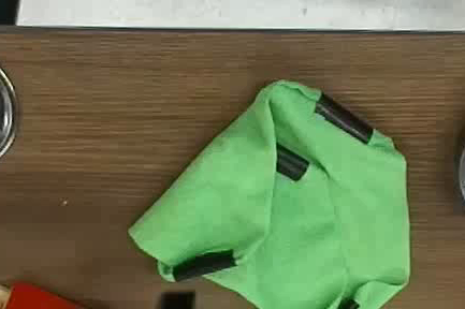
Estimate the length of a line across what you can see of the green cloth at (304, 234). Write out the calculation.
True size ≈ 19.3 cm
Opposite edges: (208, 145), (381, 305)
Apparent size = √((381 − 208)² + (305 − 145)²) = 236 px
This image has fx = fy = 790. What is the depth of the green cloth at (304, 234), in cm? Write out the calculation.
Depth = focal length × true size / apparent size = 790 × 19.3 / 236 = 64.6 cm
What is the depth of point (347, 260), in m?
0.632
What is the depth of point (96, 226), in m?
0.615
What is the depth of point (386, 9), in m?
1.338
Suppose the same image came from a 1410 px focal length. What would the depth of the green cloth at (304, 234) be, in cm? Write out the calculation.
Depth = focal length × true size / apparent size = 1410 × 19.3 / 236 = 115.3 cm
